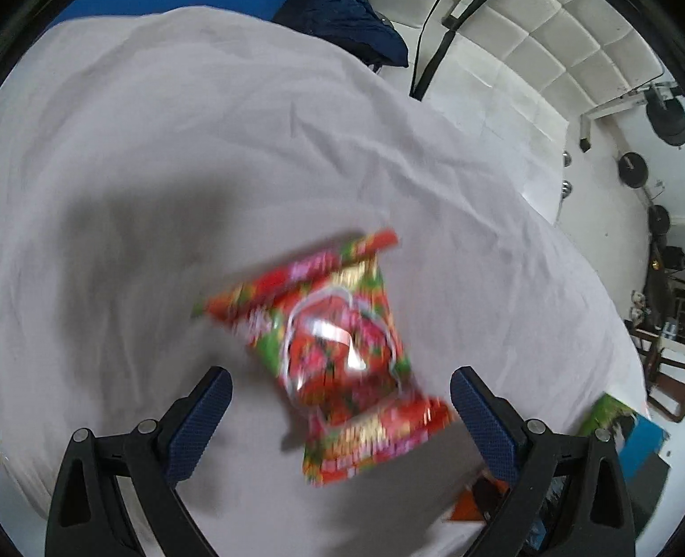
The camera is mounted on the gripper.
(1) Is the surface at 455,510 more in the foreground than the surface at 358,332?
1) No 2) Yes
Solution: 1)
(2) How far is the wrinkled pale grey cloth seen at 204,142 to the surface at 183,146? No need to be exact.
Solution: 11 millimeters
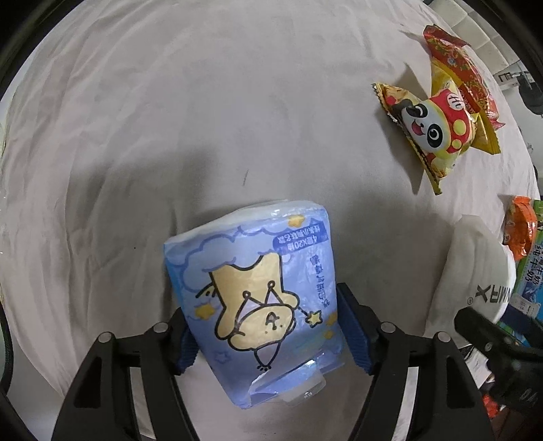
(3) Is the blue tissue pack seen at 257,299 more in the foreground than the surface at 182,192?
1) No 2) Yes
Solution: 2)
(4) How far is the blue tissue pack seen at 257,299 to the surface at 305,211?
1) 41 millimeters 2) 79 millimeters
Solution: 1)
